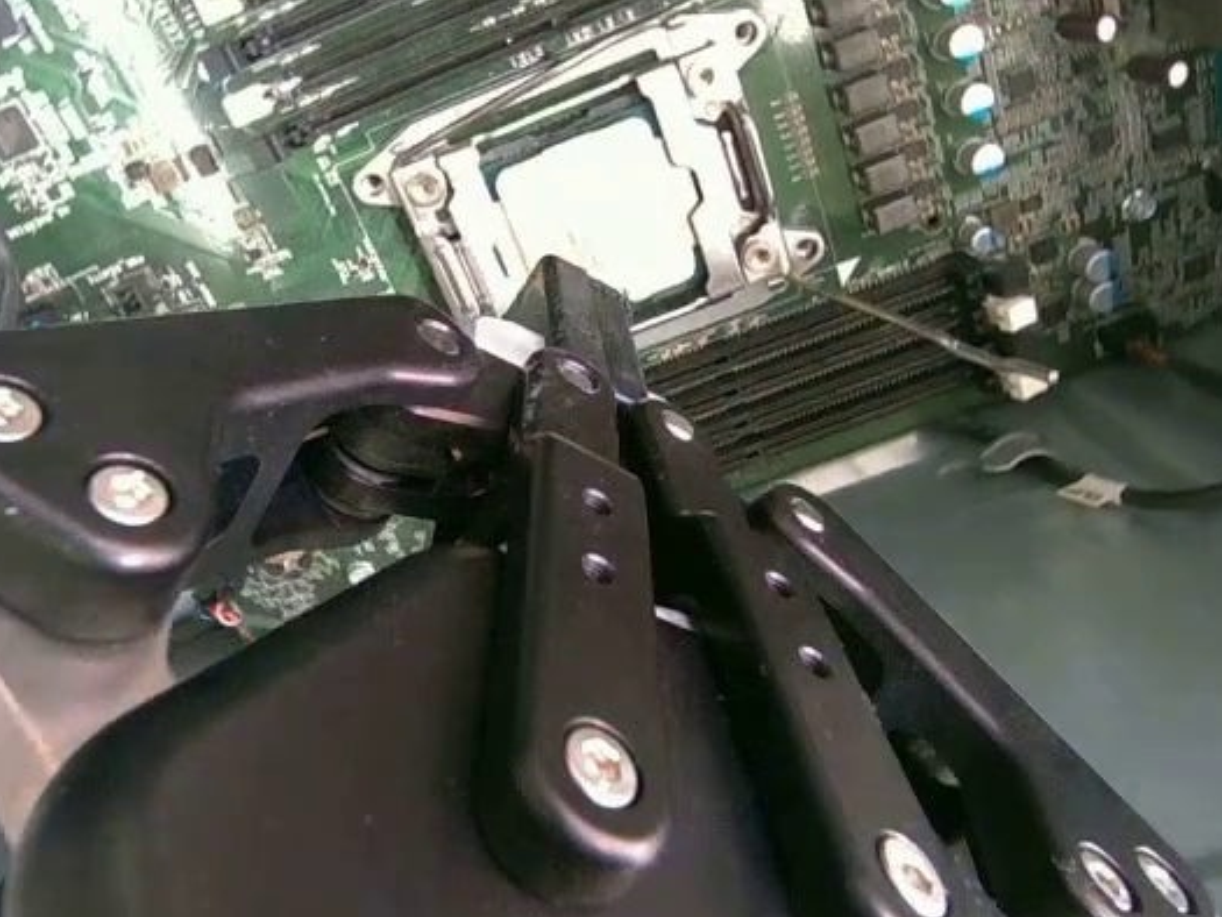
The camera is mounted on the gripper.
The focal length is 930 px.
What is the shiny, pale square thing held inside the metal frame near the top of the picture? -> It is a computer processor seated in its socket.
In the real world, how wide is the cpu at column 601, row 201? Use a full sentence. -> A grasp on the cpu at column 601, row 201 requires a jaw opening of about 4.3 cm.
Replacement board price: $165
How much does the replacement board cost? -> $165
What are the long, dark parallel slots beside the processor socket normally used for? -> Holding memory modules
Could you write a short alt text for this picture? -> A black robotic gripper reaches over a green circuit board.
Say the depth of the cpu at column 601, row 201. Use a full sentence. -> In camera coordinates, the cpu at column 601, row 201 has a depth of 22.1 cm.
